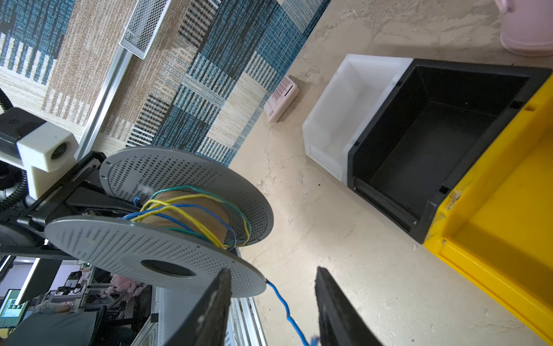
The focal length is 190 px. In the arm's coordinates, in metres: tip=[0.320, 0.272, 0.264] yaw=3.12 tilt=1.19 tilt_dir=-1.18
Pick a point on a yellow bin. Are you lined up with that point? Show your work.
Yellow bin: at (490, 232)
Spot straight below the gripper: (411, 291)
Error right in the picture ≈ 0.094 m
Error up in the picture ≈ 0.049 m
Picture right, in the arm's axes = (cos(yaw), sin(yaw)) = (cos(3.12), sin(3.12)) = (-1.000, 0.022)
Picture up, in the arm's axes = (-sin(yaw), cos(yaw)) = (-0.022, -1.000)
Move = error right × picture right + error up × picture up = 0.094 × (-1.000, 0.022) + 0.049 × (-0.022, -1.000) = (-0.095, -0.047) m
Goal = tip + move = (0.320, 0.272) + (-0.095, -0.047) = (0.225, 0.225) m
Length of the move = √((-0.095)² + (-0.047)²) = 0.106 m
Lined up (within 0.02 m)? 0.106 ≥ 0.02, so no
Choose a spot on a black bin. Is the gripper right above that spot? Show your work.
Black bin: at (452, 105)
Spot straight below the gripper: (411, 291)
Error right in the picture ≈ 0.124 m
Error up in the picture ≈ 0.207 m
Picture right, in the arm's axes = (cos(yaw), sin(yaw)) = (cos(3.12), sin(3.12)) = (-1.000, 0.022)
Picture up, in the arm's axes = (-sin(yaw), cos(yaw)) = (-0.022, -1.000)
Move = error right × picture right + error up × picture up = 0.124 × (-1.000, 0.022) + 0.207 × (-0.022, -1.000) = (-0.129, -0.204) m
Goal = tip + move = (0.320, 0.272) + (-0.129, -0.204) = (0.191, 0.068) m
Length of the move = √((-0.129)² + (-0.204)²) = 0.241 m
Lined up (within 0.02 m)? 0.241 ≥ 0.02, so no
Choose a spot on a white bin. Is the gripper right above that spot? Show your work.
White bin: at (365, 78)
Spot straight below the gripper: (411, 291)
Error right in the picture ≈ 0.042 m (measured parallel to the ground, though from here the point appears left of the landing spot)
Error up in the picture ≈ 0.317 m
Picture right, in the arm's axes = (cos(yaw), sin(yaw)) = (cos(3.12), sin(3.12)) = (-1.000, 0.022)
Picture up, in the arm's axes = (-sin(yaw), cos(yaw)) = (-0.022, -1.000)
Move = error right × picture right + error up × picture up = 0.042 × (-1.000, 0.022) + 0.317 × (-0.022, -1.000) = (-0.049, -0.316) m
Goal = tip + move = (0.320, 0.272) + (-0.049, -0.316) = (0.271, -0.044) m
Length of the move = √((-0.049)² + (-0.316)²) = 0.320 m
Lined up (within 0.02 m)? 0.320 ≥ 0.02, so no
